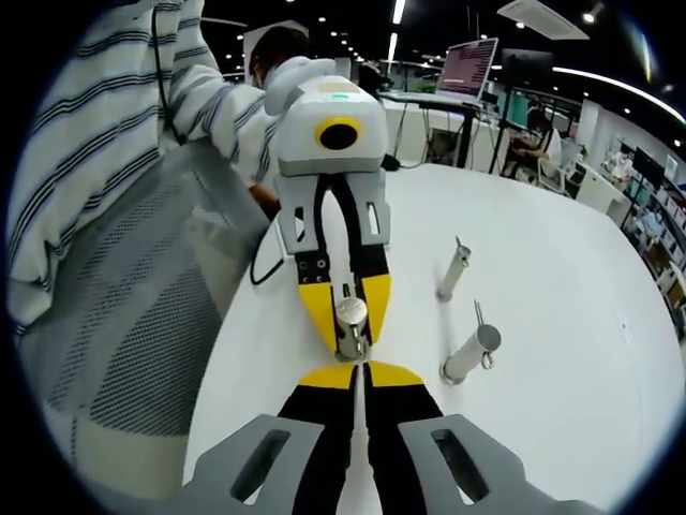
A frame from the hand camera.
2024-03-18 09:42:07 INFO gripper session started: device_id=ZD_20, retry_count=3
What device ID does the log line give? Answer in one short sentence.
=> The device ID is ZD_20.
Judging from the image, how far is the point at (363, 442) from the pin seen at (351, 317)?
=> 9.7 centimetres
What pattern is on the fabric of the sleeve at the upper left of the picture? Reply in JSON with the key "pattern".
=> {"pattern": "stripes"}
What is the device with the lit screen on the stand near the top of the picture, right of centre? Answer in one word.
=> Laptop
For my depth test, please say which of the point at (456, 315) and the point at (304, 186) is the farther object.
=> the point at (456, 315)
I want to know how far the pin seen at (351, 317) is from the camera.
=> 13.1 centimetres
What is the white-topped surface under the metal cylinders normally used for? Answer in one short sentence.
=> It is a table, used for putting things on and working at.
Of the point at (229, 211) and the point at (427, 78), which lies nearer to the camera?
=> the point at (229, 211)
